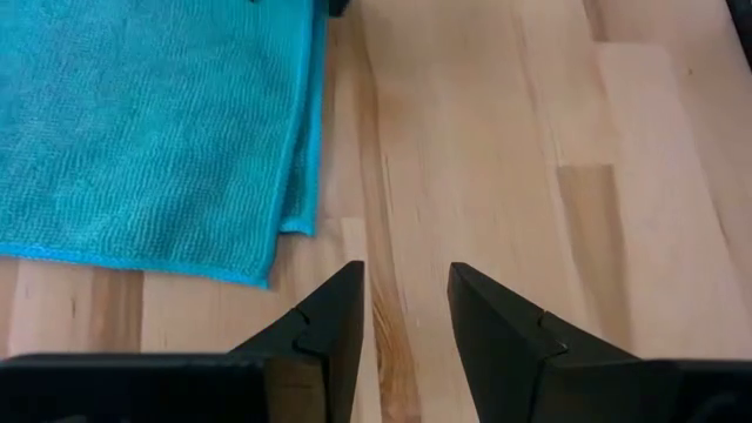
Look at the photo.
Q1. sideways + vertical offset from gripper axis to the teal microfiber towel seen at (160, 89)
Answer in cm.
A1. left: 9.7, up: 5.1

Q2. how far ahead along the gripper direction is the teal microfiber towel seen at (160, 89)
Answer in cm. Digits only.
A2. 6.1

